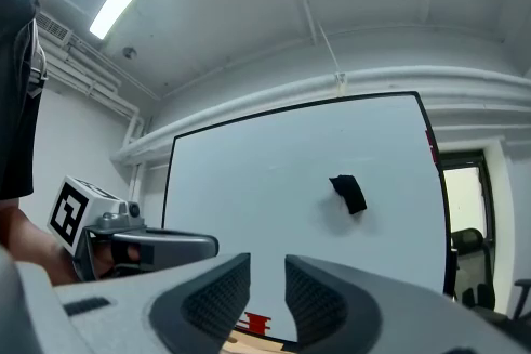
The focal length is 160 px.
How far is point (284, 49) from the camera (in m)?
1.610
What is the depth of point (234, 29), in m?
1.411
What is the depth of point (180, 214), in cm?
72.7
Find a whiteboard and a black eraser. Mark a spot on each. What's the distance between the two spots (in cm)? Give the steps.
Whiteboard: at (254, 193), depth ≈ 62.2 cm
Black eraser: at (347, 193), depth ≈ 48.4 cm
Difference in the image plane ≈ 30.5 cm
Depth difference = 62.2 − 48.4 = 13.8 cm
Distance = √(difference in the image plane² + depth difference²) = √(30.5² + 13.8²) = 33.5 cm
